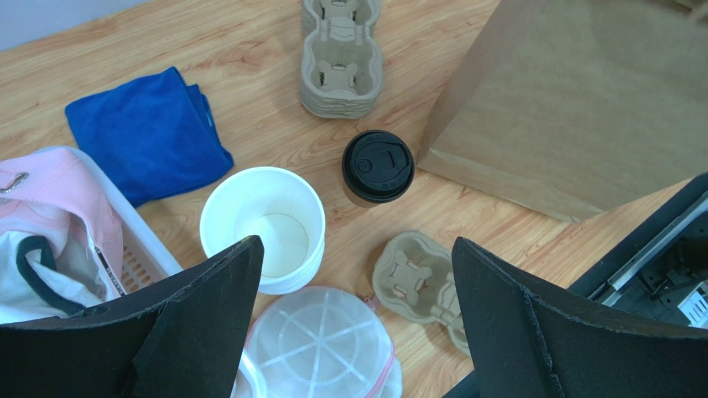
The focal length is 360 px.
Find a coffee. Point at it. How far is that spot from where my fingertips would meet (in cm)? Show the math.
Where the fingertips would meet: pixel (357, 248), depth ≈ 14.9 cm
Coffee: pixel (378, 166), depth ≈ 41.7 cm
Ahead = object depth − fingertip depth = 41.7 − 14.9 = 26.8 cm
Right of the fingertips ≈ 2.3 cm
Down from the fingertips ≈ -6.1 cm
Straight-line distance = √(ahead² + right² + down²) = √(26.8² + 2.3² + (-6.1)²) = 27.6 cm
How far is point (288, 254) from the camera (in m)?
0.343
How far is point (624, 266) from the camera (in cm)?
55.9
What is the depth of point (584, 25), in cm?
22.7
